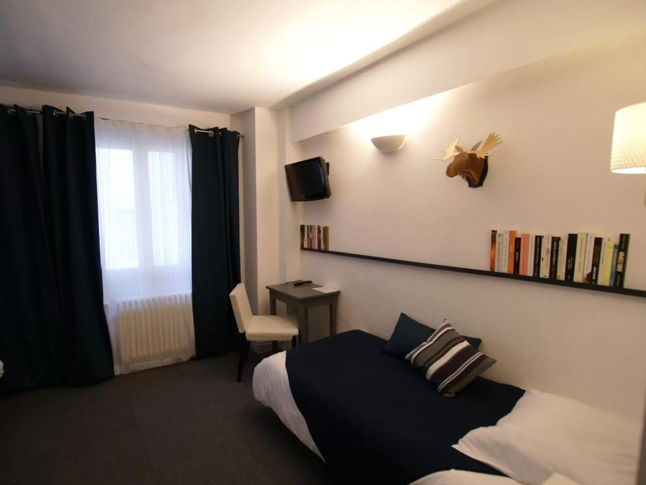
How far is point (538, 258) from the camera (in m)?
1.76
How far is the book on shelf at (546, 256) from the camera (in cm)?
173.1
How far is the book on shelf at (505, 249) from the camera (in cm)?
189.8
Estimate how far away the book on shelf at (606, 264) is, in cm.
153.2
